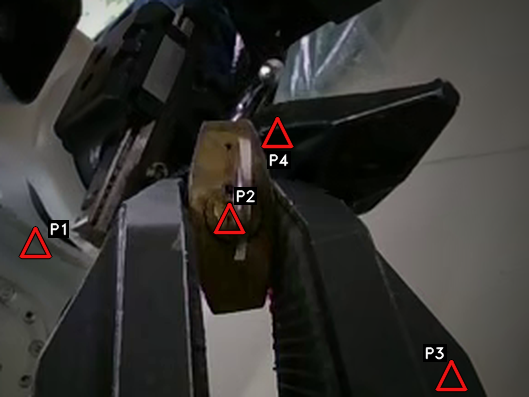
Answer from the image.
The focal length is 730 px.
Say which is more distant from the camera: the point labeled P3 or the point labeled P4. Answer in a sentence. The point labeled P4 is further.
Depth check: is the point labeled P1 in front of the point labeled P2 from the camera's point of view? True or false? False.
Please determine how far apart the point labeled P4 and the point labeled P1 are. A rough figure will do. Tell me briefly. About 111 millimeters apart.
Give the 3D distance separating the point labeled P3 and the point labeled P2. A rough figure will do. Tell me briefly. Just about 35 millimeters.
